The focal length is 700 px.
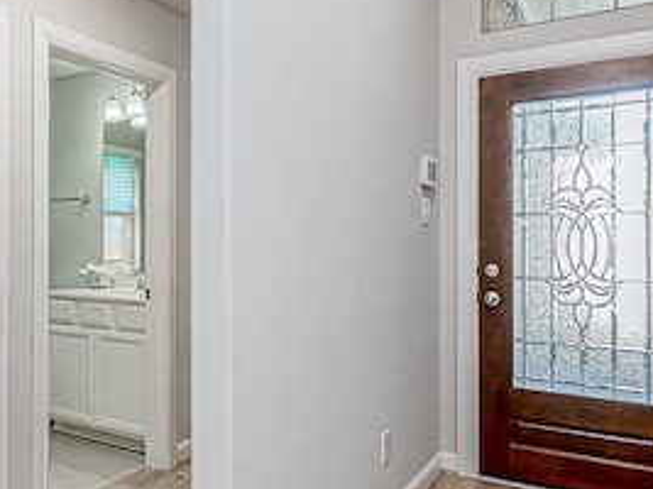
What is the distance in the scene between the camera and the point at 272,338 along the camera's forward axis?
1.87 meters

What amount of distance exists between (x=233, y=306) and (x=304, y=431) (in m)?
0.59

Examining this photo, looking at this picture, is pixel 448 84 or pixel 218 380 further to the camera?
pixel 448 84

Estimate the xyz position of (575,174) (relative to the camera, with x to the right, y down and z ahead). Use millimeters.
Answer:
(1042, -304, 3225)

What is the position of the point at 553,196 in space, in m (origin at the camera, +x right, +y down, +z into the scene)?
(0.96, -0.21, 3.26)

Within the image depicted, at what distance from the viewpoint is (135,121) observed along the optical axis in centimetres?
496

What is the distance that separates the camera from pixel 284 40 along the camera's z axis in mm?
1939

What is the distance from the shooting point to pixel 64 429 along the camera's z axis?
13.4 feet

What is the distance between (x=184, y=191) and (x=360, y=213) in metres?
1.44

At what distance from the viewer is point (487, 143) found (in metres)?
3.37

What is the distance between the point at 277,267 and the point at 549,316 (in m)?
1.77

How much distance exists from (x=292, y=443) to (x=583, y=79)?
209 cm

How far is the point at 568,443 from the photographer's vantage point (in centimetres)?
324

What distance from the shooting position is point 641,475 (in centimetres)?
313

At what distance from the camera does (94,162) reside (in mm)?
4799

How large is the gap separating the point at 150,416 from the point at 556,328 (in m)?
2.00

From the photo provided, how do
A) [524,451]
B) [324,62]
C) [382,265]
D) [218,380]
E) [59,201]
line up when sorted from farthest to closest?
[59,201] → [524,451] → [382,265] → [324,62] → [218,380]

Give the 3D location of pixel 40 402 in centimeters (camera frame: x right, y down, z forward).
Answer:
(-118, 65, 273)

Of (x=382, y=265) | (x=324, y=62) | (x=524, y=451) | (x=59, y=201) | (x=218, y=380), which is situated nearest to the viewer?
(x=218, y=380)

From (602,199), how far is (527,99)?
21.4 inches

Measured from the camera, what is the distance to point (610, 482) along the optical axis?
10.4 ft

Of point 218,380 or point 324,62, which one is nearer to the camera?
point 218,380

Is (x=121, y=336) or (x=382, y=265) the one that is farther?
(x=121, y=336)
